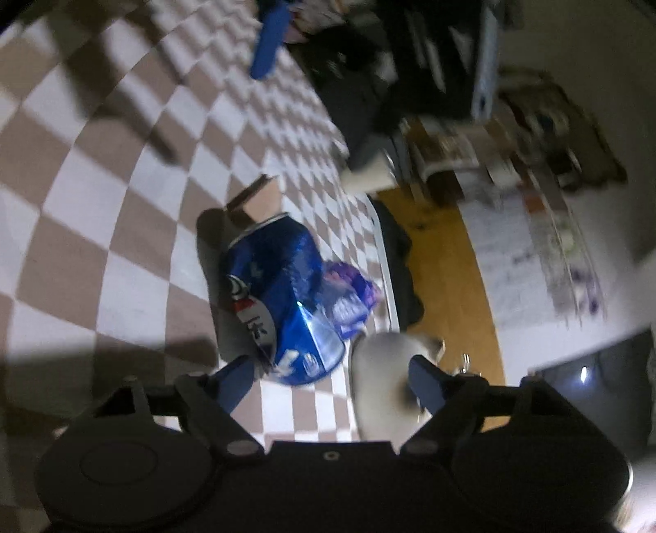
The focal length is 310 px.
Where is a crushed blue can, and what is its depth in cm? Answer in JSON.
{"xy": [274, 271], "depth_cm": 17.4}
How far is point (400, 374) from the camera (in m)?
0.352
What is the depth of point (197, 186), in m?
0.185
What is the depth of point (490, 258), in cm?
134.1
